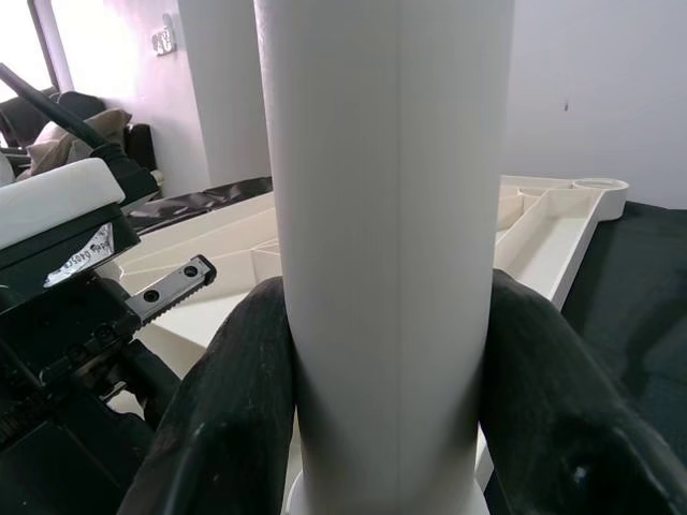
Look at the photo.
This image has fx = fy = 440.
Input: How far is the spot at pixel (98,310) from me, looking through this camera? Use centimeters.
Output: 13.6 centimeters
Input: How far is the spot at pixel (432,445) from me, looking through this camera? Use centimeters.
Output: 7.1 centimeters
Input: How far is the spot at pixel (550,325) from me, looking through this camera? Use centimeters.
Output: 6.5 centimeters
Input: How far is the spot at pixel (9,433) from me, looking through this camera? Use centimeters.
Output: 13.2 centimeters
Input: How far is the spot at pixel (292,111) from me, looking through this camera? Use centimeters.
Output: 6.1 centimeters
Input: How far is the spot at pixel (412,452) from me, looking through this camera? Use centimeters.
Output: 7.0 centimeters
